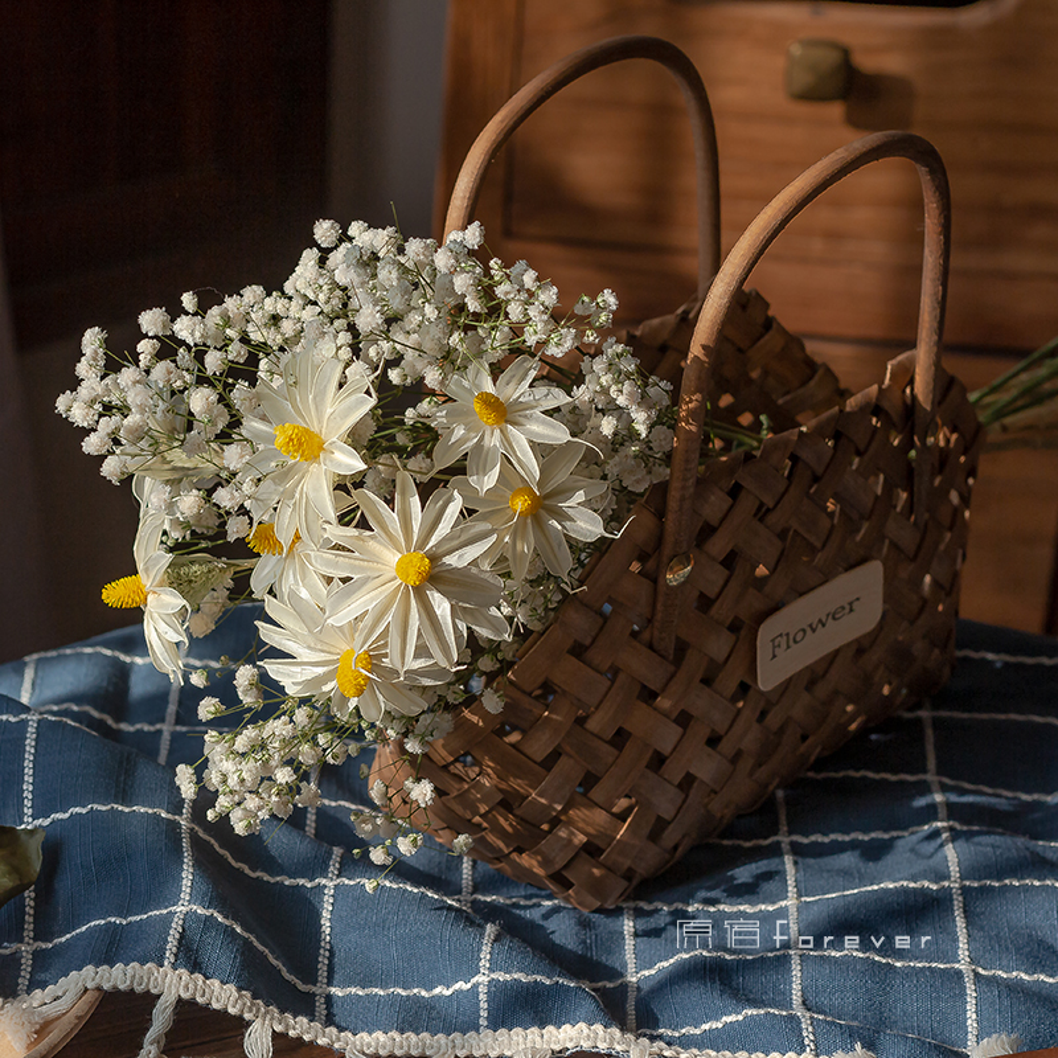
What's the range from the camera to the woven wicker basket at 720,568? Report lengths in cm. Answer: 73.0 centimetres from the camera.
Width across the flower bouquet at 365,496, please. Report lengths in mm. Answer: 240 millimetres
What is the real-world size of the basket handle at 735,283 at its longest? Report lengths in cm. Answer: around 23.7 centimetres
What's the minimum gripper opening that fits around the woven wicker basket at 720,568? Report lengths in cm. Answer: Somewhere near 29.6 centimetres.
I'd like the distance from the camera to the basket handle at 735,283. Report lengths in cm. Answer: 67.8 centimetres from the camera.
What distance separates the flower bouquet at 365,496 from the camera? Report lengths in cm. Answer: Around 63.4 centimetres.
